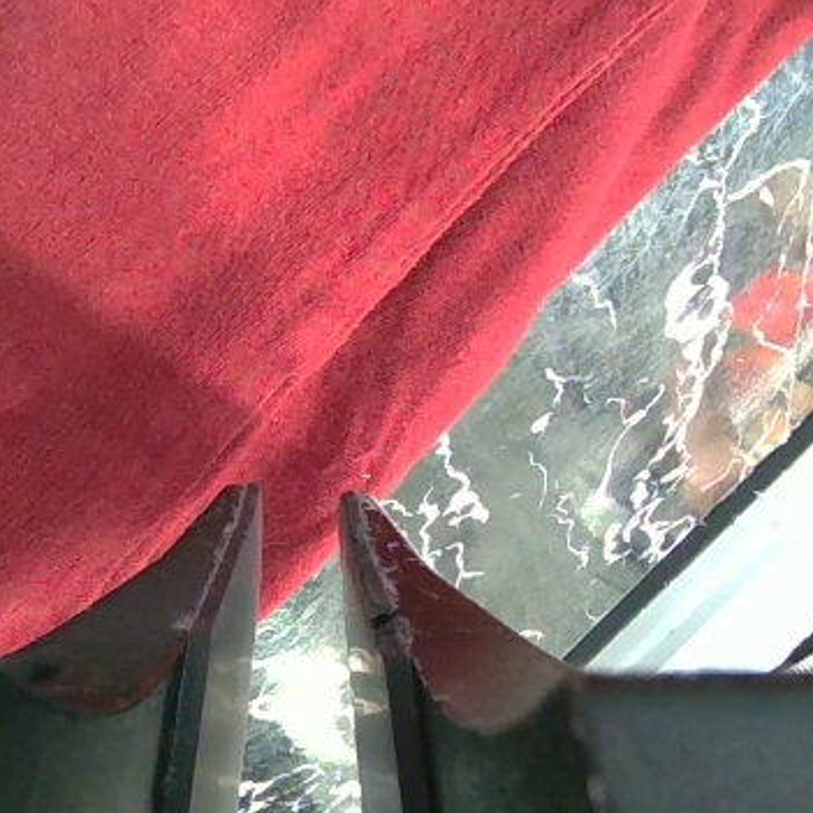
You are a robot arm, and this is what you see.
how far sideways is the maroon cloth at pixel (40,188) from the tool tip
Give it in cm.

3.2 cm left, approximately.

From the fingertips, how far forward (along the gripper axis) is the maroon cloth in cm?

The maroon cloth: 1.1 cm.

